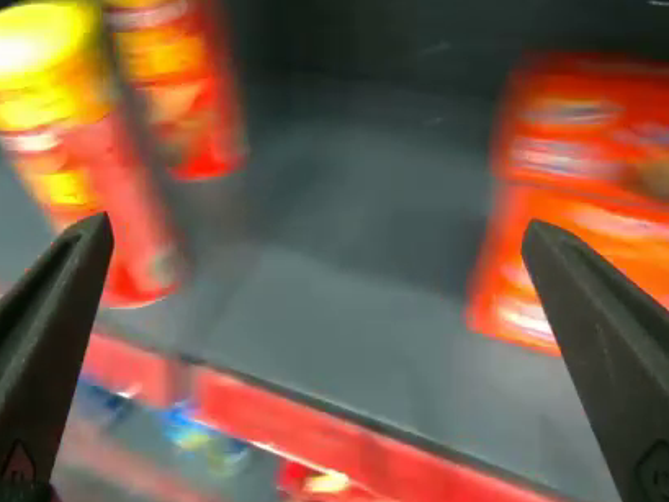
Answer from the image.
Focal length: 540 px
**Which has more distance from the camera: the surface at (x=628, y=49) or the surface at (x=416, y=370)? Answer in a sentence.**
I think the surface at (x=628, y=49).

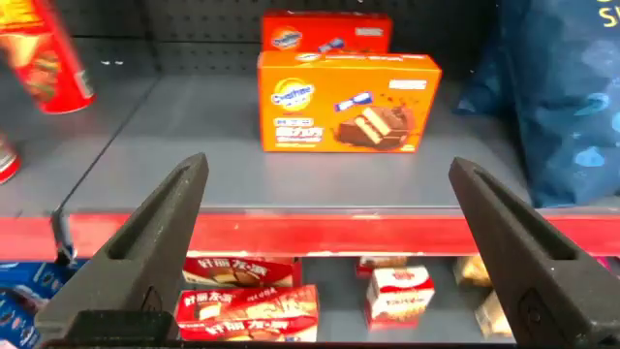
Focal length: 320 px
**Which has more distance from the camera: the surface at (x=174, y=41) or the surface at (x=120, y=263)? Answer in a sentence.**
I think the surface at (x=174, y=41).

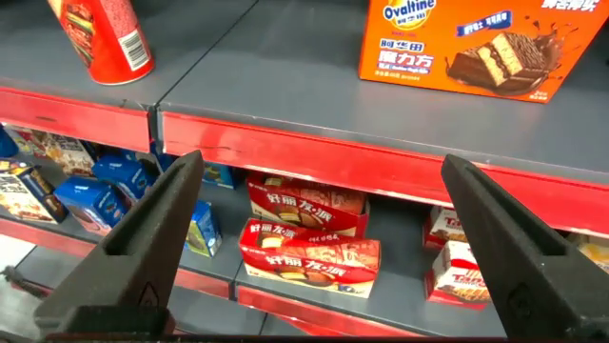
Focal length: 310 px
**Which has more distance from the camera: the surface at (x=219, y=272) or the surface at (x=489, y=213)? Answer in a sentence.**
I think the surface at (x=219, y=272).

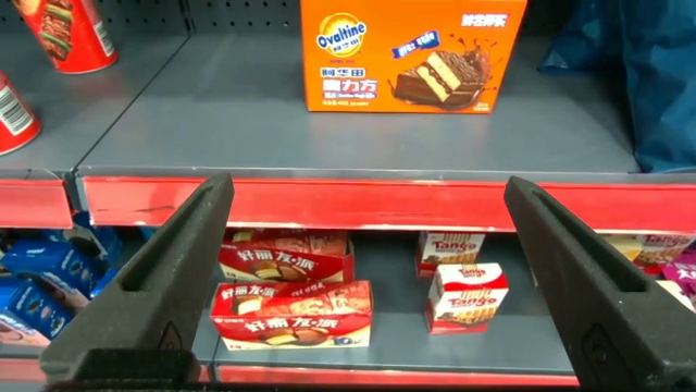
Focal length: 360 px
**Which has more distance from the camera: the surface at (x=669, y=99) or the surface at (x=405, y=247)? Answer in a sentence.**
I think the surface at (x=405, y=247).

